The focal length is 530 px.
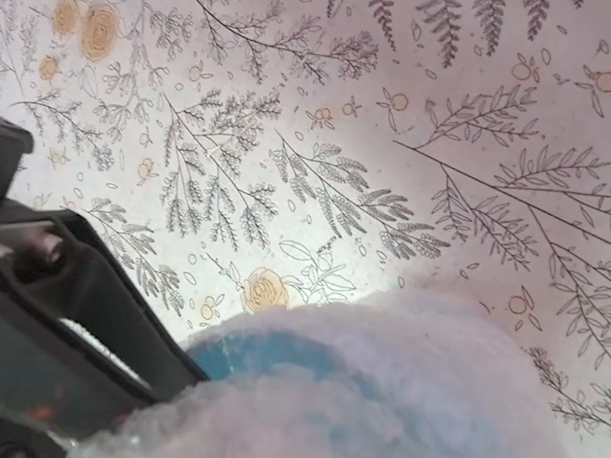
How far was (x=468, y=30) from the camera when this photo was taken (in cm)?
27.0

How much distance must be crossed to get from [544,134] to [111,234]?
269 mm

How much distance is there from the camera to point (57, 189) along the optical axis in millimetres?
385

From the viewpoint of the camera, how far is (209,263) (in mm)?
325

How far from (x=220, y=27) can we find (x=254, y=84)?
0.045 metres

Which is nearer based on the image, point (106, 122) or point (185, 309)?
point (185, 309)

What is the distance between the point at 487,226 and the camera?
0.261m

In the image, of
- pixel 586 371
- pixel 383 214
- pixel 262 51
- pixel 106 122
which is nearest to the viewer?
pixel 586 371

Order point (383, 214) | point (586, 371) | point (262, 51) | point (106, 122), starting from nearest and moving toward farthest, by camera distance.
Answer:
point (586, 371) → point (383, 214) → point (262, 51) → point (106, 122)

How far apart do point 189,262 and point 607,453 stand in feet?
0.758

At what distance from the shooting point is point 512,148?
0.848ft

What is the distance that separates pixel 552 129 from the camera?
0.252 m

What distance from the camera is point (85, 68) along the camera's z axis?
1.244 ft

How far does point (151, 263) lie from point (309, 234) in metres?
0.115

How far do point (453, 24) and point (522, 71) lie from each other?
4.0 centimetres

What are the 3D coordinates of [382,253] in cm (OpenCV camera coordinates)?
(3.8, 1.2, 28.2)

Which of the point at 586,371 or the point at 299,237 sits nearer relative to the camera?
the point at 586,371

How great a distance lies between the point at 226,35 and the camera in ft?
1.079

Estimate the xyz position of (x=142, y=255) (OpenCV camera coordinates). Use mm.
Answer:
(-111, 16, 348)

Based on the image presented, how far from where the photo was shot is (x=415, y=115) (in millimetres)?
278

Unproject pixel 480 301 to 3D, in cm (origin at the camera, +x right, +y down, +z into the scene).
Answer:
(8.0, 3.2, 26.1)

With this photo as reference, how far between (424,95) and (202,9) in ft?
0.511
